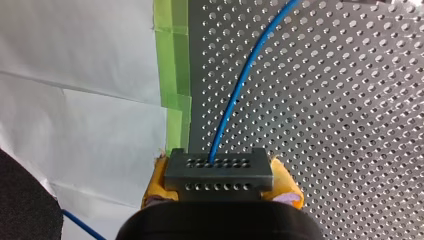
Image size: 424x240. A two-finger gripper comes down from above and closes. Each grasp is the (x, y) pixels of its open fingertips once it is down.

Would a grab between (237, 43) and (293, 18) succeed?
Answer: Yes

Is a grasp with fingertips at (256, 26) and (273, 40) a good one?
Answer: Yes

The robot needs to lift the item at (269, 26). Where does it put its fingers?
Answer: [[259, 18], [277, 41]]

